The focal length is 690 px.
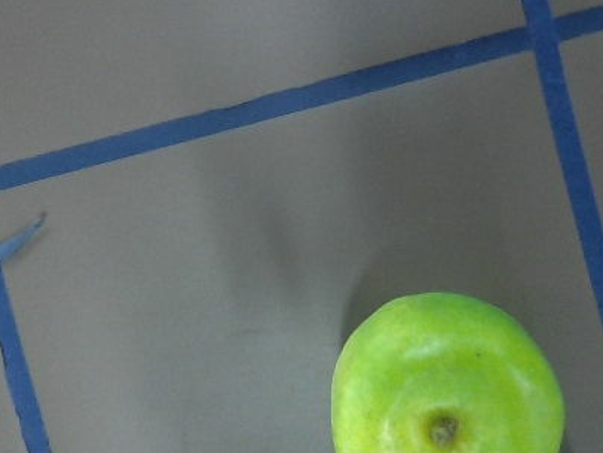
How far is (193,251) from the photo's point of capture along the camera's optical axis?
0.284 meters

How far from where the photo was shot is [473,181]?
0.271 m

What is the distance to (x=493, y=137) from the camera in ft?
0.886

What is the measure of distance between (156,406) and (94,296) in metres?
0.052

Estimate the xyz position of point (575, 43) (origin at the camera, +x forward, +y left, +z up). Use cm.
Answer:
(26.6, -10.8, 7.2)

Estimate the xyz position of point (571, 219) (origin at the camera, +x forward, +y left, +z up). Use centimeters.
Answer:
(26.7, -10.7, 0.3)

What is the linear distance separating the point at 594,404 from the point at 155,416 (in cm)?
17.9

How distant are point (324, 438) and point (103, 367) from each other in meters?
0.095

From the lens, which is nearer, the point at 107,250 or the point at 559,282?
the point at 559,282

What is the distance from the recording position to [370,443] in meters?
0.217

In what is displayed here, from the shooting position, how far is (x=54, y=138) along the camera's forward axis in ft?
0.948

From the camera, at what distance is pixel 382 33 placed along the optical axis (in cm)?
27.4

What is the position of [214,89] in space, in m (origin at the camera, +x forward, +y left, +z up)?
(0.282, 0.034, 0.054)

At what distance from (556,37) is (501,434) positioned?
0.510 feet

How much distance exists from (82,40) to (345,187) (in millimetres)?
120

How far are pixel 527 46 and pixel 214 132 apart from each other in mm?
129

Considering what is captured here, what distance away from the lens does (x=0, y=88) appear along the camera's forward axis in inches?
11.47

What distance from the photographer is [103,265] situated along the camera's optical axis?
288 millimetres

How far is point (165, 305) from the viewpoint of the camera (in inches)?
11.23
